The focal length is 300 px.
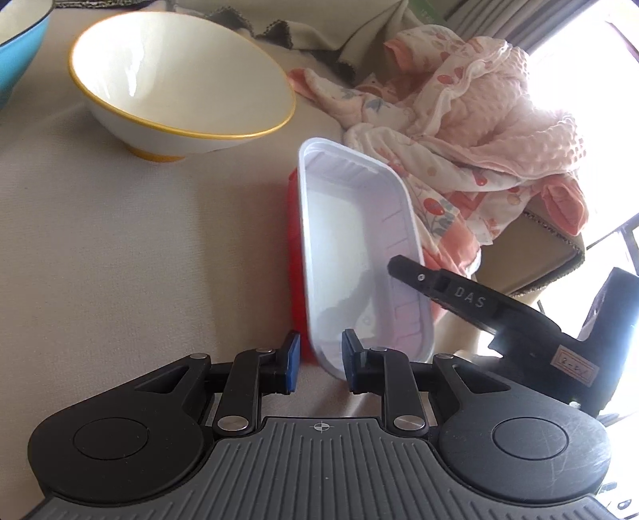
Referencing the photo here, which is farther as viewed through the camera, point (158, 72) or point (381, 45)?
point (381, 45)

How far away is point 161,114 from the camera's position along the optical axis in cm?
18.1

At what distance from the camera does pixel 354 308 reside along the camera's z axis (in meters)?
0.21

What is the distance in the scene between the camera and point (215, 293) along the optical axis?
0.534ft

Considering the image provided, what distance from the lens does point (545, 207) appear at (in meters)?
0.34

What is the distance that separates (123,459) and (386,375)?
73 mm

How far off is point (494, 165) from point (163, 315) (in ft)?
1.25

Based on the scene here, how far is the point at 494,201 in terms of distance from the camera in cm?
36.4

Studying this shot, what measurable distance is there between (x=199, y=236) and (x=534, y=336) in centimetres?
20.1

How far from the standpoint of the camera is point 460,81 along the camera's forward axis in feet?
1.04

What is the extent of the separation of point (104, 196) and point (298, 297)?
135mm

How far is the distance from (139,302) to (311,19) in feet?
1.79

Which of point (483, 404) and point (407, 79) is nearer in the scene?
point (483, 404)

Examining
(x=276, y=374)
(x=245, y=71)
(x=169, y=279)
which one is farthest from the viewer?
(x=245, y=71)

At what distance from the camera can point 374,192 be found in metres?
0.27

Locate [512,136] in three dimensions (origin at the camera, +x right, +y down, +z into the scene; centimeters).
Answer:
(26.0, -17.1, 31.4)

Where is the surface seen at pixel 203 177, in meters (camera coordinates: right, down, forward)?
(-0.080, -0.059, 0.189)

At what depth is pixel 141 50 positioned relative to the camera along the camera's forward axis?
0.455 feet

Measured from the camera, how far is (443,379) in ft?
0.26

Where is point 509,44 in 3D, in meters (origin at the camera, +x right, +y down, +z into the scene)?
(0.348, -0.401, 0.349)

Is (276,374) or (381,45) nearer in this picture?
(276,374)

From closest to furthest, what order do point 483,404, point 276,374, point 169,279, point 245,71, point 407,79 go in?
point 483,404 < point 276,374 < point 169,279 < point 245,71 < point 407,79

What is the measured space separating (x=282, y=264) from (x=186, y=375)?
0.13 metres
